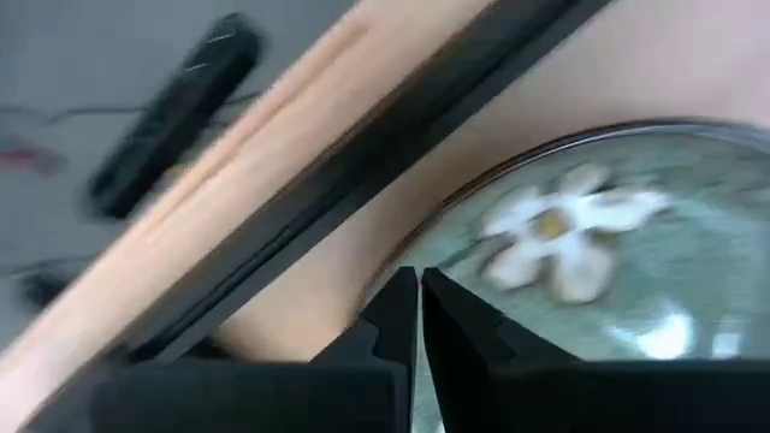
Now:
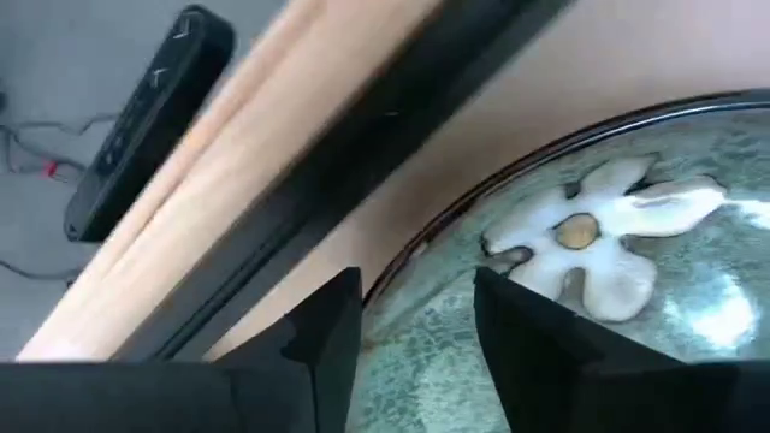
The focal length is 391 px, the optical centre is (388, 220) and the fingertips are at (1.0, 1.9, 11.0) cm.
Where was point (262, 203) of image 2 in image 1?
[289, 191]
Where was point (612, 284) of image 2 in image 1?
[578, 270]
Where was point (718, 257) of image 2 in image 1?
[663, 252]
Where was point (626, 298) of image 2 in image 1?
[589, 283]
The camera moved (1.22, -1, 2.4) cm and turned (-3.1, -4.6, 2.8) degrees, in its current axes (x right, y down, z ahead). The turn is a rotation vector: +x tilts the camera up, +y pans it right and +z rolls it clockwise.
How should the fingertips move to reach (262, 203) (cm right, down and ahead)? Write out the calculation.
In image 1: (289, 191)
Lens distortion: small
Without the rotation = (289, 191) rotated by (3.1, 4.6, -2.8) degrees = (320, 174)
Parallax in x = 320 - 262 = 58 px
Pixels from centre = 320 - 388 = -68 px
Depth = (focal length × move right - pixels from centre × move ahead) / parallax = (391 × 1.22 - (-68) × 2.4) / 58 = (477.02 - (-163.2)) / 58 = 640.22 / 58 = 11.0 cm
Right of the camera = (x - centre x) × depth / focal length = (262 - 388) × 11.0 / 391 = -3.5 cm
Down from the camera = (y - centre y) × depth / focal length = (203 - 220) × 11.0 / 391 = -0.5 cm
From the fingertips = (right, down, depth) - fingertips = (-3.5, -0.5, 11.0) - (1.0, 1.9, 11.0) = (-4.5, -2.4, 0.0) cm
Would the fingertips close on that exact spot? no
